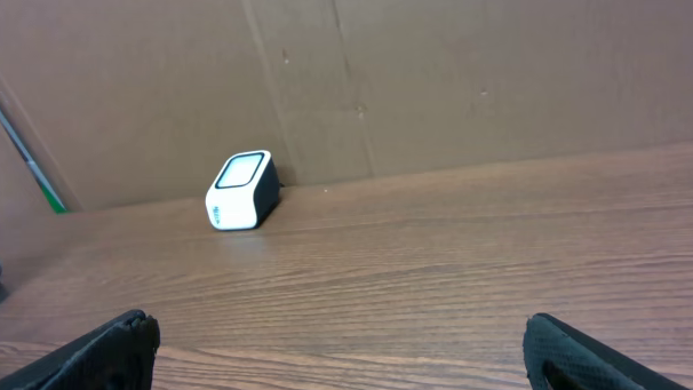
### The spot at pixel (2, 253) nearer to the lens than the spot at pixel (656, 66)?
No.

### What's the camera depth reading for the spot at pixel (144, 327)?
Around 3.6 inches.

### camera to the spot at pixel (604, 48) distance pls
Around 19.1 inches.

### From this vantage point, how far off is the spot at pixel (666, 18)?
Around 17.9 inches.

### Find the distance between the spot at pixel (564, 302) and the camera.
Around 12.4 inches.

### How far into the scene is the spot at pixel (128, 302), counting from the camera?
Around 18.8 inches.

### Say how far the spot at pixel (666, 18) is from the spot at pixel (144, 327).
Around 24.7 inches.

### how far apart the spot at pixel (2, 253) and the spot at pixel (656, 66)
Around 46.4 inches.

